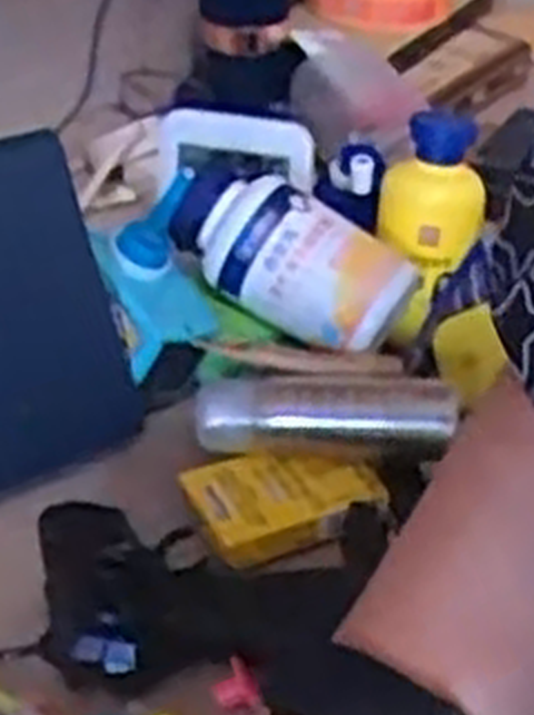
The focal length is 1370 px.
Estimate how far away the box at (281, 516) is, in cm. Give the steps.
Edges: (196, 524), (375, 470)
Actual size ≈ 8.8 cm
Size in the image = √((375 − 196)² + (524 − 470)²) = 187 px
Depth = focal length × actual size ÷ size in the image = 1370 × 8.8 ÷ 187 = 64.5 cm
